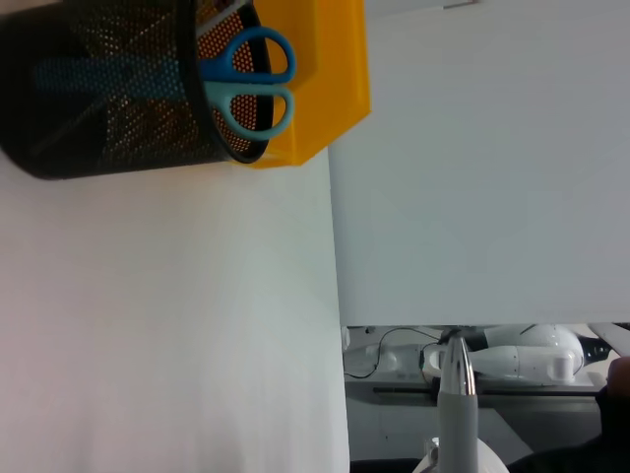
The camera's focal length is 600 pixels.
what is distance of the holder near (108, 99) to the camera
around 24.6 centimeters
Length of the straight line joining the holder near (108, 99) and the spot at pixel (304, 293)?
around 43.0 centimeters
Let me know the depth of the spot at pixel (304, 293).
around 65.3 centimeters
